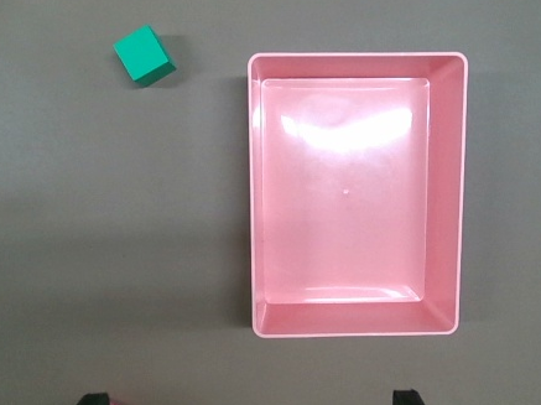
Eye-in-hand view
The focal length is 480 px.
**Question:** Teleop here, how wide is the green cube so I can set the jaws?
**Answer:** 5.2 cm

